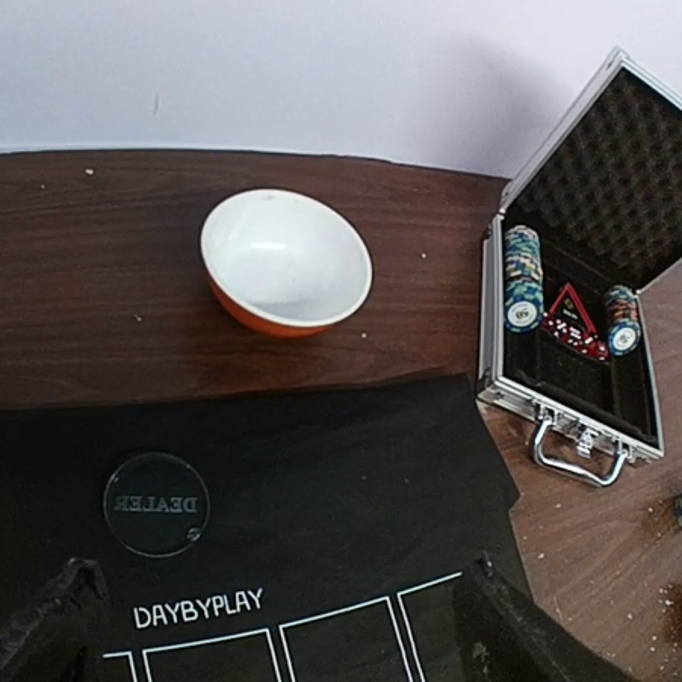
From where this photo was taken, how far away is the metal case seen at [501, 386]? 0.359 m.
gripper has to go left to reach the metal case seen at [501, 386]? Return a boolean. False
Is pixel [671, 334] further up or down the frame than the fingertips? Up.
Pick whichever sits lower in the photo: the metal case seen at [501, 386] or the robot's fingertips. The robot's fingertips.
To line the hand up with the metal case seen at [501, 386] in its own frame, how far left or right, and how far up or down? 0.165 m right; 0.100 m down.
